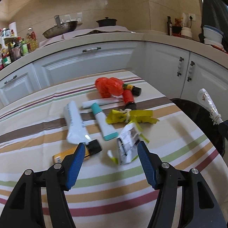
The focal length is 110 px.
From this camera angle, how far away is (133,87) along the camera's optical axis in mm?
257

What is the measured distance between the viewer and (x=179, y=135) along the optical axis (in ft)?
0.530

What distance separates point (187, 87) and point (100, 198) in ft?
2.123

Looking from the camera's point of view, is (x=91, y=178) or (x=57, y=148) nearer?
(x=91, y=178)

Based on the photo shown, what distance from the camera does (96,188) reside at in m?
0.110

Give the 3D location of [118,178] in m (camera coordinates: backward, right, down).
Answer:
(-0.120, 0.006, 0.083)

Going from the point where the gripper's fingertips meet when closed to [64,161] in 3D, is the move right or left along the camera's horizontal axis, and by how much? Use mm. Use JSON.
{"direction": "left", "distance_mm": 40}

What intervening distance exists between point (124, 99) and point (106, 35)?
1.892 feet

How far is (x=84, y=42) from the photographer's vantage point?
53.7 cm

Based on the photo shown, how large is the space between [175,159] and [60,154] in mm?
165

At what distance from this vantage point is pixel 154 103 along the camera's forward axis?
0.774 feet

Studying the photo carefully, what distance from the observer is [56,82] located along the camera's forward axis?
0.637 m

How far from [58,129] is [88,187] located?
12.9 cm

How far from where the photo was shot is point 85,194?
103 mm

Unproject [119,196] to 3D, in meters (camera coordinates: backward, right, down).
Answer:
(-0.101, 0.007, 0.098)

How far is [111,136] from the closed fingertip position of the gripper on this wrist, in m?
0.043

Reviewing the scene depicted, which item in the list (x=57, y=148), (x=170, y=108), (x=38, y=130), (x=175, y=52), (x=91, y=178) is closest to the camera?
(x=91, y=178)

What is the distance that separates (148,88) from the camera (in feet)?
0.965

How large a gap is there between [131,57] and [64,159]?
818 millimetres

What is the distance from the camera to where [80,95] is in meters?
0.286

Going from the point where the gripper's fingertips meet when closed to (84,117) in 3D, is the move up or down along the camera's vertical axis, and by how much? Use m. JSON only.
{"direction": "up", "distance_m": 0.032}

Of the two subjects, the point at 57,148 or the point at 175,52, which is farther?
the point at 175,52

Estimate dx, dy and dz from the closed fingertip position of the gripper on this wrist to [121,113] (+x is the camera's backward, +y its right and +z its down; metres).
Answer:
(-0.054, 0.016, -0.041)

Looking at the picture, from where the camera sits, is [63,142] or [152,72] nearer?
[63,142]

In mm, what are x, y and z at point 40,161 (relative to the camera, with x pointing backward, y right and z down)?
(-136, -121, 78)

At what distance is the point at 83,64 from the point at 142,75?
50.1cm

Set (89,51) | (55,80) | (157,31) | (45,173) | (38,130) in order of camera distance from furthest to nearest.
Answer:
1. (157,31)
2. (55,80)
3. (89,51)
4. (38,130)
5. (45,173)
